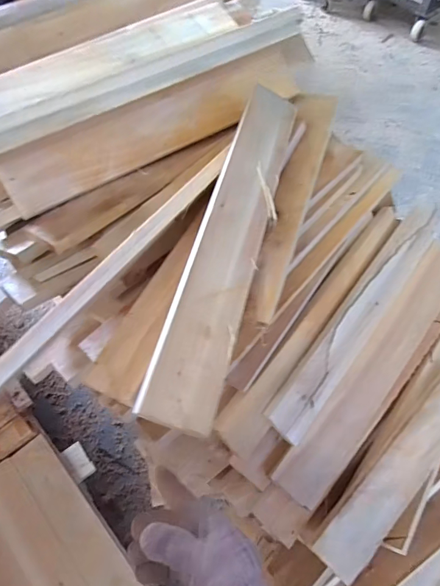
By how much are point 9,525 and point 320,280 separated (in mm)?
734

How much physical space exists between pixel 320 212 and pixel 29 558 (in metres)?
0.802

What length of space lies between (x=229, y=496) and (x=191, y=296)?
1.252ft

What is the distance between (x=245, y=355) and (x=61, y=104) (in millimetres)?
396

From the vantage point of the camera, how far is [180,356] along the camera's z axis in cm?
39.1

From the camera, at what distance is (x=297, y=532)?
1.872 feet

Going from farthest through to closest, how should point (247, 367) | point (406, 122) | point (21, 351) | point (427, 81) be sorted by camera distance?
point (427, 81) → point (406, 122) → point (247, 367) → point (21, 351)

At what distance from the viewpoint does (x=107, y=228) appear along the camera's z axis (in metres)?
0.532

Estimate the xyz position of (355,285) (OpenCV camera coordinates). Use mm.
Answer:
(220, -12, 647)

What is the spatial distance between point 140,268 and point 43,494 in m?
0.554

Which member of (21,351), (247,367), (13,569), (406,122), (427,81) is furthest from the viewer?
(427,81)

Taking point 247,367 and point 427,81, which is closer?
point 247,367

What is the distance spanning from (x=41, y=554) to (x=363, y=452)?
615 mm

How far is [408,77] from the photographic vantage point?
231.1 centimetres

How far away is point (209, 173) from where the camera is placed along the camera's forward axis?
1.685 feet

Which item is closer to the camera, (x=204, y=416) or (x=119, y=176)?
(x=204, y=416)

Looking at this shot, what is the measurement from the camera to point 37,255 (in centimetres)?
52.8

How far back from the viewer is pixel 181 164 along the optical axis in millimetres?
594

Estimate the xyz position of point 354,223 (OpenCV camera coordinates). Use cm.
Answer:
(21.6, -11.2, 63.9)

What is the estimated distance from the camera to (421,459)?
23.78 inches

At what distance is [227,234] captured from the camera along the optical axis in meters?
0.468

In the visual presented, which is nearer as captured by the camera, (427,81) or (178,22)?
(178,22)

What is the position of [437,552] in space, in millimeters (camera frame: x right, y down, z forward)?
(378, 452, 694)
